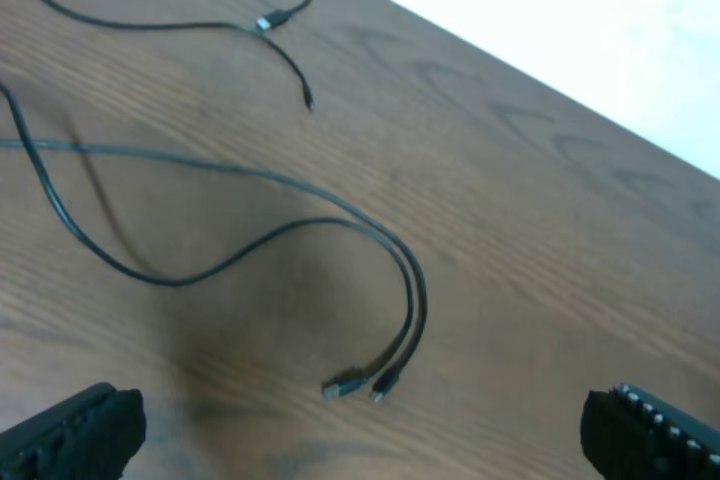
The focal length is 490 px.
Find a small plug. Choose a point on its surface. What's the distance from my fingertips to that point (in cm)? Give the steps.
Where the fingertips would meet: pixel (361, 412), depth: about 9.5 cm
Small plug: pixel (348, 381), depth: about 38.0 cm
Forward = object depth - fingertip depth = 38.0 - 9.5 = 28.5 cm
Right of the fingertips: about -1.3 cm
Down from the fingertips: about 7.7 cm
Distance = sqrt(forward^2 + right^2 + down^2) = sqrt(28.5^2 + (-1.3)^2 + 7.7^2) = 29.6 cm
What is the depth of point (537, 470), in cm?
40.9
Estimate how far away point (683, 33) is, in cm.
58.5
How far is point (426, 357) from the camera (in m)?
0.42
